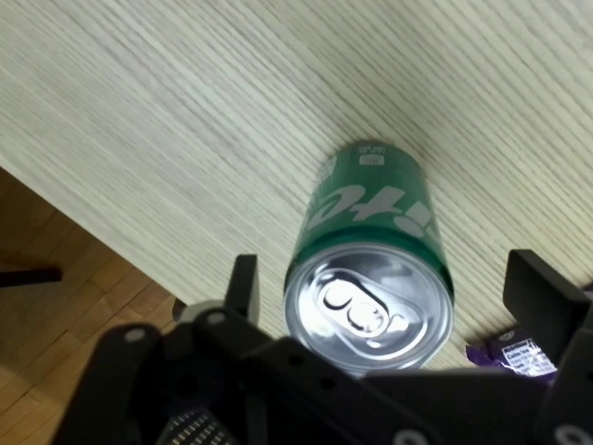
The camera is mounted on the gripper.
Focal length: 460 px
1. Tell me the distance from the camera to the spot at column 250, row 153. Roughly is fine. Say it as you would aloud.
nine inches
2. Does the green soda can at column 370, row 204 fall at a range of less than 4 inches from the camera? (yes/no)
no
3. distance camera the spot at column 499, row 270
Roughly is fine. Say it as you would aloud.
ten inches
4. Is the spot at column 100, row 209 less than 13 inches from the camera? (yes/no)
yes
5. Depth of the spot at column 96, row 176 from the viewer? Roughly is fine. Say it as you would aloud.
ten inches
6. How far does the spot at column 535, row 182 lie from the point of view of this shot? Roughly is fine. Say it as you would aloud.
nine inches
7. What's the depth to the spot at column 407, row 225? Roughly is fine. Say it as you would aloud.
six inches
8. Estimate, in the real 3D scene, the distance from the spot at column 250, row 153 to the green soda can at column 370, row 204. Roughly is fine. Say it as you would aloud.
four inches
